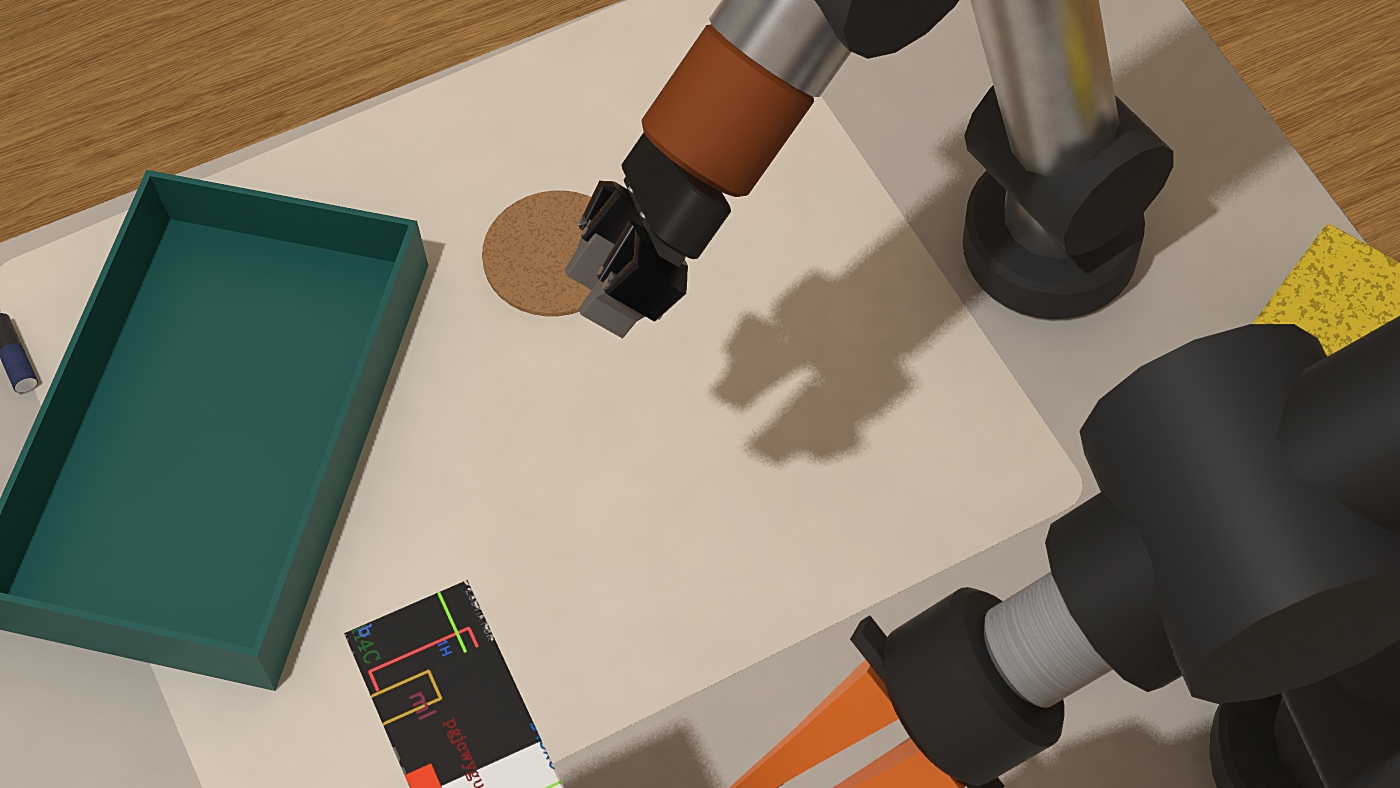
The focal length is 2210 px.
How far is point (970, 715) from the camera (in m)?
0.86
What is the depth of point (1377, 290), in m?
1.25
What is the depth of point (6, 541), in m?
1.20
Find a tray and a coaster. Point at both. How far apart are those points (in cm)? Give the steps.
Tray: pixel (205, 427), depth: about 126.4 cm
Coaster: pixel (536, 253), depth: about 131.5 cm
Offset in the image plane: about 21.2 cm
Depth offset = 131.5 - 126.4 = 5.1 cm
Distance = sqrt(offset in the image plane^2 + depth offset^2) = sqrt(21.2^2 + 5.1^2) = 21.8 cm
